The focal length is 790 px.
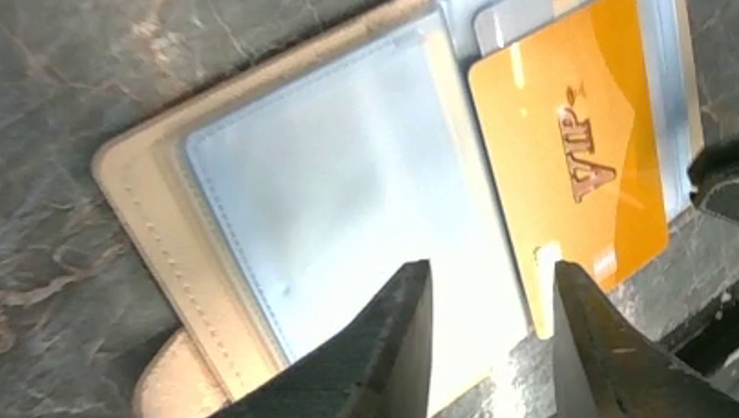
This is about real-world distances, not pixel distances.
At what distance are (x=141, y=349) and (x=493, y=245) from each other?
0.085 m

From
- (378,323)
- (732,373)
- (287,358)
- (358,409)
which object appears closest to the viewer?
(358,409)

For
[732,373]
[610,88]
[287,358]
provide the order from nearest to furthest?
[287,358], [610,88], [732,373]

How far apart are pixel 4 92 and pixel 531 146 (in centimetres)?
11.4

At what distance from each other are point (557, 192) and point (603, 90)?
3.0 centimetres

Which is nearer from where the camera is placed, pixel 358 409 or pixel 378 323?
pixel 358 409

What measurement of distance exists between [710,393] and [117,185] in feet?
0.357

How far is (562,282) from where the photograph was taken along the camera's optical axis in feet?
0.424

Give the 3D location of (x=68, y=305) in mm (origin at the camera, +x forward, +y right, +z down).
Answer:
(156, -54, 17)

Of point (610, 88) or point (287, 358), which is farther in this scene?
point (610, 88)

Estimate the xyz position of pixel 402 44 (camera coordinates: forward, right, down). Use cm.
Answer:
(16.7, 0.7, -3.5)

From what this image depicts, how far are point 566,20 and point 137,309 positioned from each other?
0.115 m

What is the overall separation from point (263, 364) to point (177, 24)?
2.86 inches

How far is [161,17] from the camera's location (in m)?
0.148

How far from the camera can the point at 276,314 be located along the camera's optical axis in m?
0.174

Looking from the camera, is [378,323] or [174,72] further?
[174,72]

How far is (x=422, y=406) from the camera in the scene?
120 mm

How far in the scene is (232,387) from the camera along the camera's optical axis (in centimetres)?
17.5

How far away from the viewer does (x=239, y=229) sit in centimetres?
16.3

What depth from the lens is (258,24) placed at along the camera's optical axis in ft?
0.517

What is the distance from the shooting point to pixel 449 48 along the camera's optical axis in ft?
0.568

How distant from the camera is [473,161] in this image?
0.612ft

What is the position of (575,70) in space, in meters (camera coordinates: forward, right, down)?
(0.194, 0.052, -0.035)
